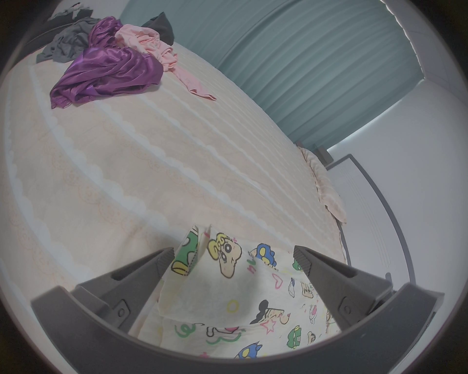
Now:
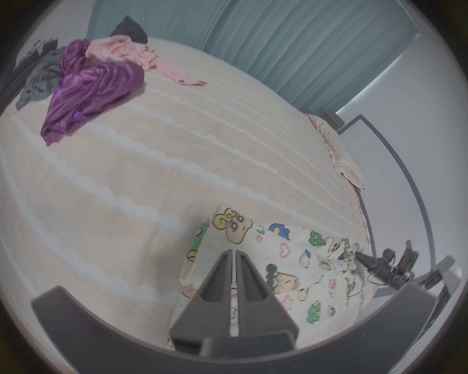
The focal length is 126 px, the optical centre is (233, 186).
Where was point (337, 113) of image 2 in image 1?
[328, 150]
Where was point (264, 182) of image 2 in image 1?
[254, 201]
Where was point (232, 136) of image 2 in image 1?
[231, 152]
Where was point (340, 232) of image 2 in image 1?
hidden
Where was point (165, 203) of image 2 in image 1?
[156, 200]
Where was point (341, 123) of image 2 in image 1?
[331, 160]
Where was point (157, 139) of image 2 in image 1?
[160, 137]
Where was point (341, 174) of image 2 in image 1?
[325, 206]
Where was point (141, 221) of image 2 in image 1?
[126, 213]
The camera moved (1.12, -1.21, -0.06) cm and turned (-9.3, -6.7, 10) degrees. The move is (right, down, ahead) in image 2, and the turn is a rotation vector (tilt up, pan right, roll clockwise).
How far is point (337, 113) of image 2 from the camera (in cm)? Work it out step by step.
Same point in image 1: (328, 150)
Lens distortion: too large to triangulate
Depth ≈ 111.3 cm
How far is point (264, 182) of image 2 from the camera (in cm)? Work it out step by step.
Same point in image 1: (254, 201)
Lens distortion: small
Corrected for the turn = (254, 201) rotated by (9.3, 6.7, -10) degrees = (270, 175)
Shift in y = 175 - 182 = -7 px, too small to triangulate
Depth ≈ 22.7 cm
